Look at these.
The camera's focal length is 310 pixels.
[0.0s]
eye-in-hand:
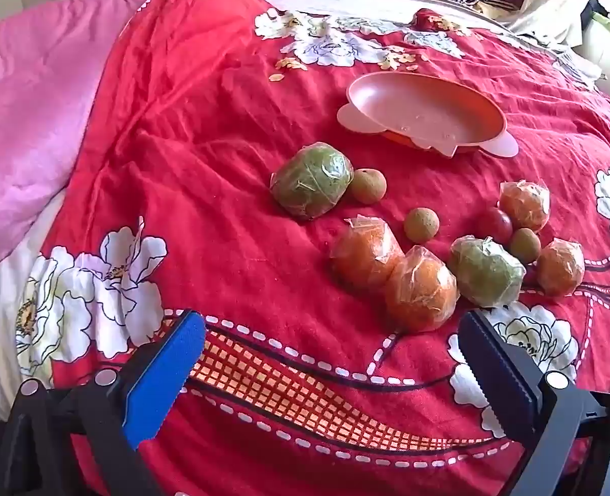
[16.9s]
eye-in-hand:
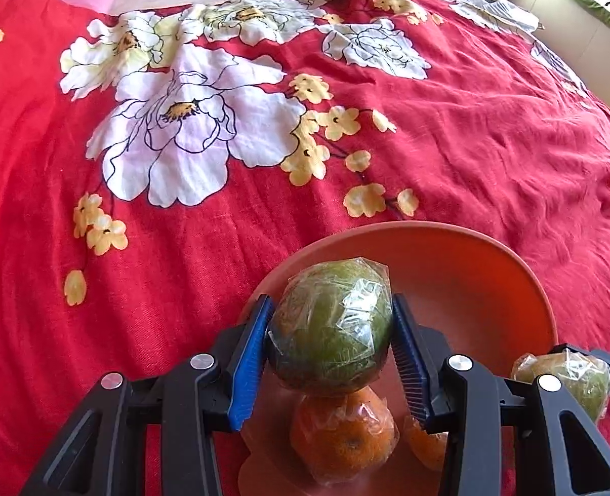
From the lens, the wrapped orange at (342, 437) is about 0.10 m away.
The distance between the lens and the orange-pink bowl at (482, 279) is 0.14 m.
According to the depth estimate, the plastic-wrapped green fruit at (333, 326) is 0.10 m from the camera.
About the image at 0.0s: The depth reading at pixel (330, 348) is 0.15 m.
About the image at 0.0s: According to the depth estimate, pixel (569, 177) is 0.21 m from the camera.
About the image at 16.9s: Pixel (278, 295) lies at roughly 0.13 m from the camera.
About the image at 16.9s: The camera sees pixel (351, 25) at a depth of 0.24 m.
